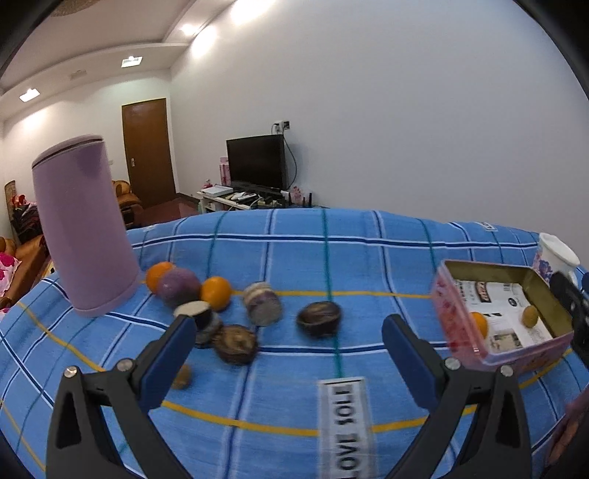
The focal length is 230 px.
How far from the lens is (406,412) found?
121mm

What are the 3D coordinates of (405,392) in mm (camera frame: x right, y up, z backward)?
(94, -112, -137)

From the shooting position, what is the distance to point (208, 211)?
7.797ft

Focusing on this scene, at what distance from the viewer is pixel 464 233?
0.906ft

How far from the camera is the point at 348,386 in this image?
153 millimetres

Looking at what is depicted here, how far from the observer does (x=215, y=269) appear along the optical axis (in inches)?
11.41

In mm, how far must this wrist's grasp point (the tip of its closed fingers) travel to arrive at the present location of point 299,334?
93

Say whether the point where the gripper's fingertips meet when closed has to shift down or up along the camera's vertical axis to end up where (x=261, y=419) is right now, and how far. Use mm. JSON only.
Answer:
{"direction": "down", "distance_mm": 88}

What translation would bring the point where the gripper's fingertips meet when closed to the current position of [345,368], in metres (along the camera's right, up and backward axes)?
(0.049, -0.064, -0.040)

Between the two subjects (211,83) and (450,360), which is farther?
(211,83)

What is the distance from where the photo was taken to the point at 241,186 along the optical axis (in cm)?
207.7

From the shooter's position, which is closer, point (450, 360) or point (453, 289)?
point (450, 360)

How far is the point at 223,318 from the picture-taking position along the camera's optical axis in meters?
0.23

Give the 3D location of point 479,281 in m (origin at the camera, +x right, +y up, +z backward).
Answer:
(0.270, -0.041, -0.232)

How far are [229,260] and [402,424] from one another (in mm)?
269

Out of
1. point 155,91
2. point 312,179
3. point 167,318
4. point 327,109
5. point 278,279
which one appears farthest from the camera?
point 155,91

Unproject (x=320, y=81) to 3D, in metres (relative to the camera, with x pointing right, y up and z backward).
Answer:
(0.227, 1.185, -1.228)

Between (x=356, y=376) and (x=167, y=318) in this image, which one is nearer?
(x=356, y=376)

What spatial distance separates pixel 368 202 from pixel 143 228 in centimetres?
131.0

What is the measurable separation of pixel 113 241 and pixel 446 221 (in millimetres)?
1379

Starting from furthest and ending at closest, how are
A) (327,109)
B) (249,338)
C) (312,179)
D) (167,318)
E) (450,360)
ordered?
(312,179) > (327,109) > (167,318) > (249,338) > (450,360)

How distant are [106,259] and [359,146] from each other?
1.41 meters

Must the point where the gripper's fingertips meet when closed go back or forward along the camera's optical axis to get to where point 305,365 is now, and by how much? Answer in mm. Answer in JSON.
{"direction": "forward", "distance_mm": 47}

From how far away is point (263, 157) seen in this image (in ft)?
5.64

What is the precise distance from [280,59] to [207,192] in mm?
1460

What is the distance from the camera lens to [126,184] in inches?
112.15

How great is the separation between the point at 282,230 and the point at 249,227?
0.05 m
